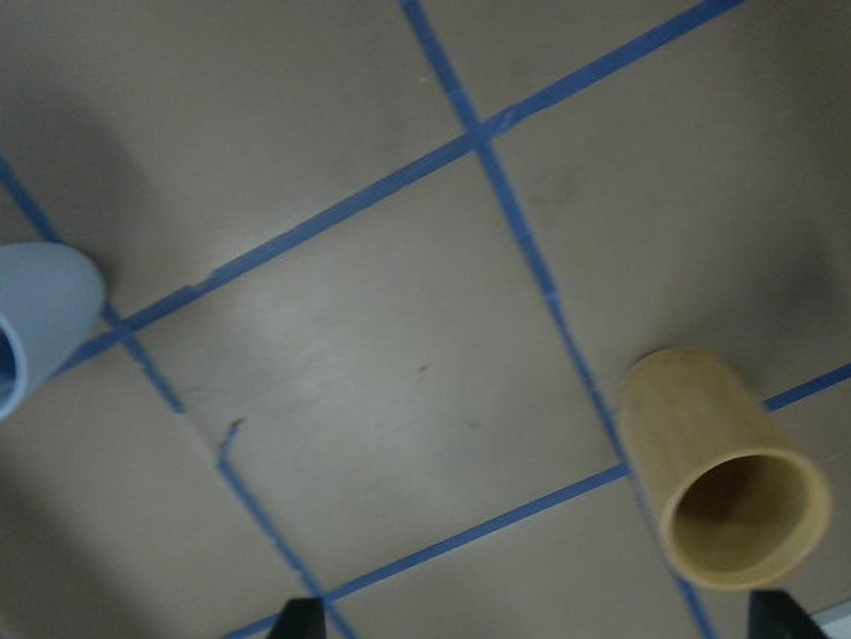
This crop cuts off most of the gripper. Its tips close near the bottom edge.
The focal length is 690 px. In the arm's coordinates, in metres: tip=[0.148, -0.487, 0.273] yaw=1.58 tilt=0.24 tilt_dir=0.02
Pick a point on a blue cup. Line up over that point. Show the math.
Blue cup: pixel (51, 287)
Going straight down, the gripper lands at: (497, 294)
Gap right in the picture ≈ -0.234 m
Gap up in the picture ≈ 0.026 m
Picture right, in the arm's axes = (cos(yaw), sin(yaw)) = (cos(1.58), sin(1.58)) = (-0.009, 1.000)
Picture up, in the arm's axes = (-sin(yaw), cos(yaw)) = (-1.000, -0.009)
Move = gap right × picture right + gap up × picture up = -0.234 × (-0.009, 1.000) + 0.026 × (-1.000, -0.009) = (-0.024, -0.234) m
Target = tip + move = (0.148, -0.487) + (-0.024, -0.234) = (0.124, -0.721) m
Distance to move = √((-0.024)² + (-0.234)²) = 0.235 m
Already lined up (within 0.02 m)? 0.235 ≥ 0.02, so no
